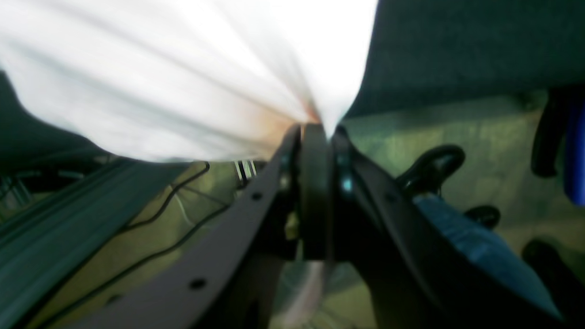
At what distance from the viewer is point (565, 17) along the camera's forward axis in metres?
0.14

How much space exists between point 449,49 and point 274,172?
12.1 centimetres

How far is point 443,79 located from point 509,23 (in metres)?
0.04

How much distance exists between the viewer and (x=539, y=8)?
14.2 cm

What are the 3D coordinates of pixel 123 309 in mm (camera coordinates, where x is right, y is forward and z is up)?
(-28, 54, -24)

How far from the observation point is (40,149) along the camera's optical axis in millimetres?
205

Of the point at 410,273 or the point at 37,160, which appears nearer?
the point at 410,273

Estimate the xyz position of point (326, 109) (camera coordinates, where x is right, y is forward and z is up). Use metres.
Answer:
(0.013, 0.118, 0.021)

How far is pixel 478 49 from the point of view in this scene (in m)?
0.15

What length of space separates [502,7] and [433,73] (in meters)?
0.04

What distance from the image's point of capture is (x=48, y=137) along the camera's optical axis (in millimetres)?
201

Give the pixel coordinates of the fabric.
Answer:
[184,63]

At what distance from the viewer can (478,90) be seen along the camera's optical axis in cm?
16.0

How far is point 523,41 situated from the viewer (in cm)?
14.8

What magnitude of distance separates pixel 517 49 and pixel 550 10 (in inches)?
0.84

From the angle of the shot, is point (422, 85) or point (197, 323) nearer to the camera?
point (197, 323)

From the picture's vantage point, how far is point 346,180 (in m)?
0.09
